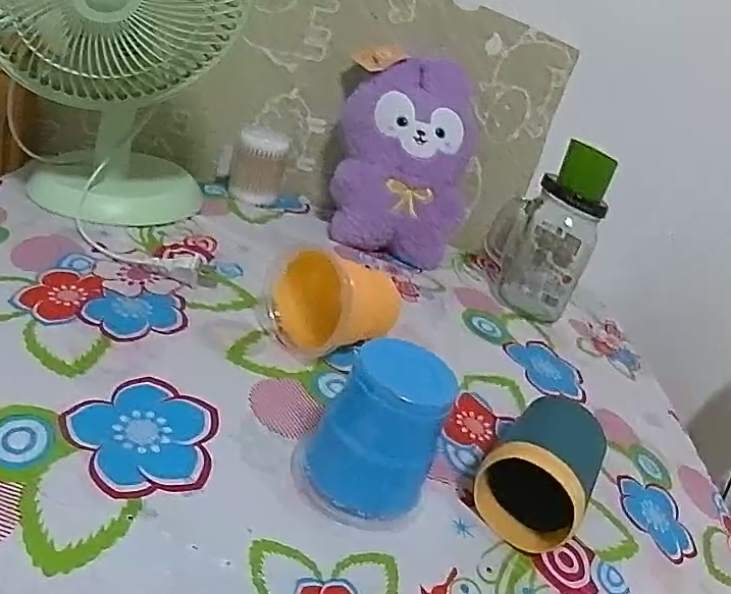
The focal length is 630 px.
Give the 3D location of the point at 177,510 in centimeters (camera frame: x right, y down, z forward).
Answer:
(-8.8, 10.1, 27.6)

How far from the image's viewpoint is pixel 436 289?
61.5 centimetres

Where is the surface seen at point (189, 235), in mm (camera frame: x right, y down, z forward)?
(-154, -58, 547)

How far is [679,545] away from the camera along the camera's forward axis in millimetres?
403

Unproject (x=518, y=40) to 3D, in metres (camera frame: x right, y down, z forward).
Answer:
(0.183, -0.293, 0.654)

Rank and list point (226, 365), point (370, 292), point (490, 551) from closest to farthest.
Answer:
1. point (490, 551)
2. point (226, 365)
3. point (370, 292)

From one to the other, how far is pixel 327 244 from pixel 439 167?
137 millimetres

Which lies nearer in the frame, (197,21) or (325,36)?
(197,21)

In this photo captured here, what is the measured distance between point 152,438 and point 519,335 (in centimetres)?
38.8

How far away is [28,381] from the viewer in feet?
1.04

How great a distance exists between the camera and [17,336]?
35.0cm

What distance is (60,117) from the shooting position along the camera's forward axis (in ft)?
2.08

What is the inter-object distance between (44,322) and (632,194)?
683mm

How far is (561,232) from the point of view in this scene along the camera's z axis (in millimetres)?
604

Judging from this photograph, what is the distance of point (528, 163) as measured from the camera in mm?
721

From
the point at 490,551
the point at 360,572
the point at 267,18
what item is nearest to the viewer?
the point at 360,572

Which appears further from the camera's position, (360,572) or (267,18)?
(267,18)

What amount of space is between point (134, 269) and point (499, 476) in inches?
12.09

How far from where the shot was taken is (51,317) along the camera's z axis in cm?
37.8

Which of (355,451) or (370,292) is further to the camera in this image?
(370,292)

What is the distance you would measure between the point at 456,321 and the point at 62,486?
0.39 metres

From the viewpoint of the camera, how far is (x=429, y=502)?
0.34 metres

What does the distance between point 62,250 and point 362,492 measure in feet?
1.04
